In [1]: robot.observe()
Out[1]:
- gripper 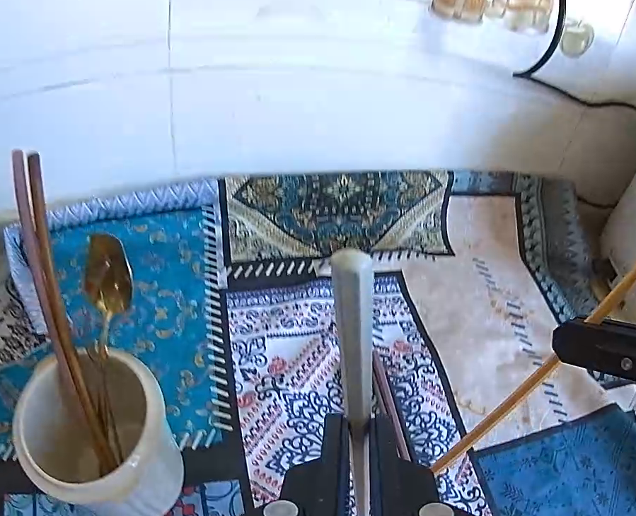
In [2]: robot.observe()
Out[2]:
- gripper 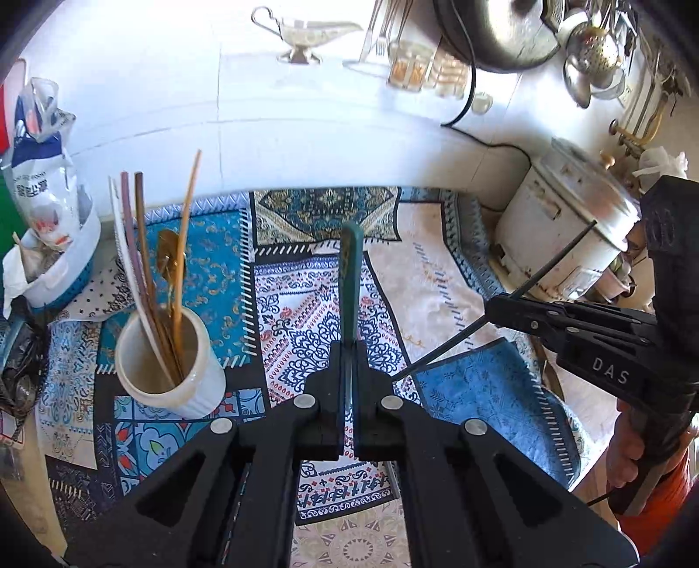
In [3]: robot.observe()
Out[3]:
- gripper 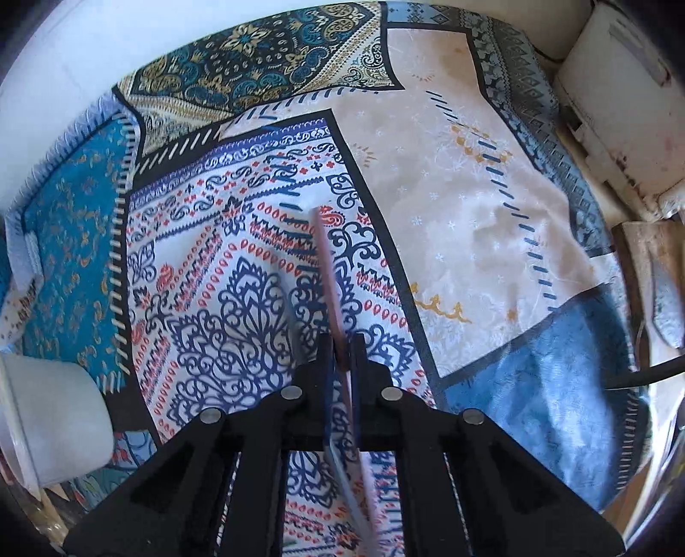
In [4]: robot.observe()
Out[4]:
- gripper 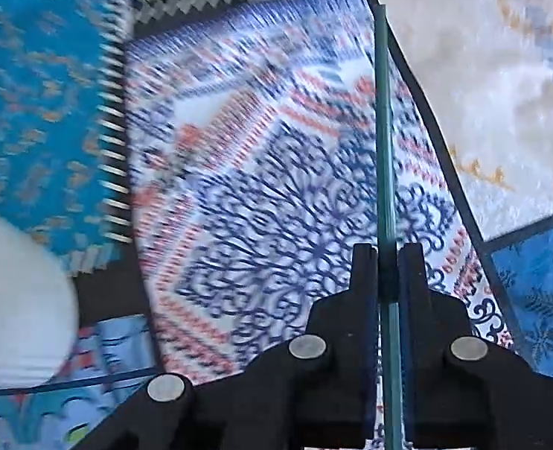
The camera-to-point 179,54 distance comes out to 0.275 m.
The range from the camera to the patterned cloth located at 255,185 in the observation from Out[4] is 0.243 m.
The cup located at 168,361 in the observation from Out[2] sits 0.197 m from the camera.
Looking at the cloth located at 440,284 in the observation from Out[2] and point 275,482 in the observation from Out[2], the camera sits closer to point 275,482 in the observation from Out[2].
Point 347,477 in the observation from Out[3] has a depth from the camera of 0.111 m.
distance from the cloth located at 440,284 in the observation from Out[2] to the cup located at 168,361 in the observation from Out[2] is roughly 0.376 m
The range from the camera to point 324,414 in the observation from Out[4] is 0.074 m.
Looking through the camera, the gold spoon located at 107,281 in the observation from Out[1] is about 0.214 m away.
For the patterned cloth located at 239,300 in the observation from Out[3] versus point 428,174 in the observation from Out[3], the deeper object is point 428,174 in the observation from Out[3].
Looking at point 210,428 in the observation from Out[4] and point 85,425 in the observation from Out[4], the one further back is point 85,425 in the observation from Out[4].
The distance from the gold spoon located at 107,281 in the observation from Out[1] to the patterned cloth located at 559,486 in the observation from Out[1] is 0.356 m.
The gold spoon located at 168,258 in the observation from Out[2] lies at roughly 0.178 m from the camera.
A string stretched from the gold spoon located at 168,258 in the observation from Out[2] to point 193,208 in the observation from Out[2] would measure 0.199 m.
